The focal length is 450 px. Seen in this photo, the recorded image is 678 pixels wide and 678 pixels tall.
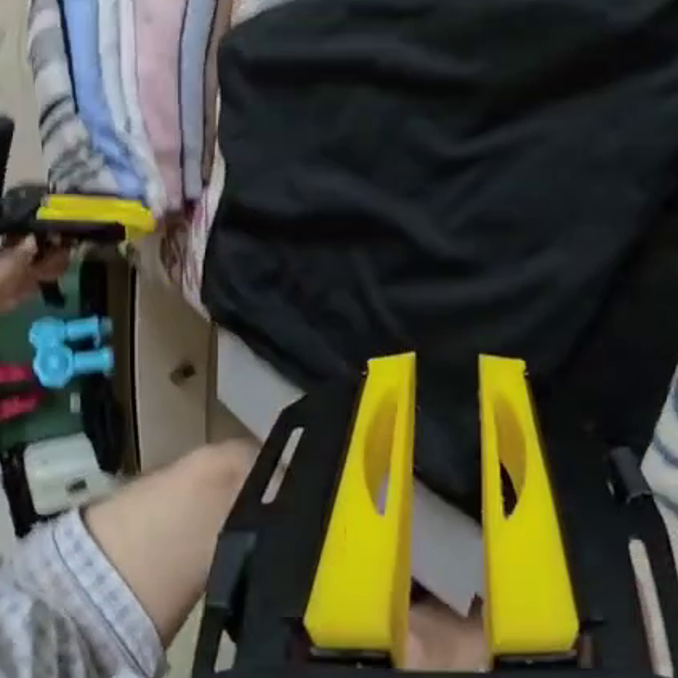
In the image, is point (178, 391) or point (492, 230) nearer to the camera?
point (492, 230)

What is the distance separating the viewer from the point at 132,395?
139.4cm

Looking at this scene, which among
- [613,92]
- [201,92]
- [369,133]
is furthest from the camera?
[201,92]

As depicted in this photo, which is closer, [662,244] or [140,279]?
[662,244]

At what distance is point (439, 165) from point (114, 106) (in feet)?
2.094

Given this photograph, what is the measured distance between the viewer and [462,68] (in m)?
0.312

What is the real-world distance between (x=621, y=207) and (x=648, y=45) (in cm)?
11.1

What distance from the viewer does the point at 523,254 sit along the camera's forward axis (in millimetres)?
302

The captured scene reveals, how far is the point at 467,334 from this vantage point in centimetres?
34.6

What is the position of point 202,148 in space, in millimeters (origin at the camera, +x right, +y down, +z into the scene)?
(-264, -350, 806)

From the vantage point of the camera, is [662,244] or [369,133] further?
[369,133]

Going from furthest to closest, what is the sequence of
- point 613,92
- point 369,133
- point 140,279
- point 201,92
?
point 140,279, point 201,92, point 369,133, point 613,92

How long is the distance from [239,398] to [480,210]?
518mm

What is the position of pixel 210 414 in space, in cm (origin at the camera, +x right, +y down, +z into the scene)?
(-46.5, 25.8, 160.1)

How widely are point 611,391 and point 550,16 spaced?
277 mm

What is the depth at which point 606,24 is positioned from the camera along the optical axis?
224 mm

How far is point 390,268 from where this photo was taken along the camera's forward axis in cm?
39.8

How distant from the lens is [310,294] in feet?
1.609

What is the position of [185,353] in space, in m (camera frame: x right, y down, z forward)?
(-0.494, 0.039, 1.432)

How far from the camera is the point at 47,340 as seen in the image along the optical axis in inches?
52.12

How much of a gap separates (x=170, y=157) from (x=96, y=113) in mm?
160

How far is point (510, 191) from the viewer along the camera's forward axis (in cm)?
30.3

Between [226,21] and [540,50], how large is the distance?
72.2cm
